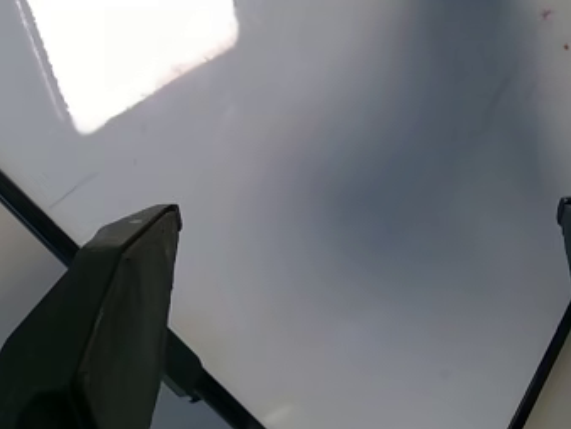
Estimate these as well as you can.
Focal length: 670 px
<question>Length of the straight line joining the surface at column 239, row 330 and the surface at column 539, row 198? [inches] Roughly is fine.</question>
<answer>About 5 inches apart.</answer>
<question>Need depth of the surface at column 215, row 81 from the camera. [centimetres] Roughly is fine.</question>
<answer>20 centimetres, roughly.</answer>
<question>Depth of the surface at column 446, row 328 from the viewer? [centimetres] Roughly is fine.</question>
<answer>It's about 21 centimetres away.</answer>
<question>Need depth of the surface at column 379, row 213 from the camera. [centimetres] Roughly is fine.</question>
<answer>I'd say 21 centimetres.</answer>
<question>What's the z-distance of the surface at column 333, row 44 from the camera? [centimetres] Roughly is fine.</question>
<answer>Maybe 23 centimetres.</answer>
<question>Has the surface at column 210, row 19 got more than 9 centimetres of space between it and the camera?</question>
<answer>Yes</answer>
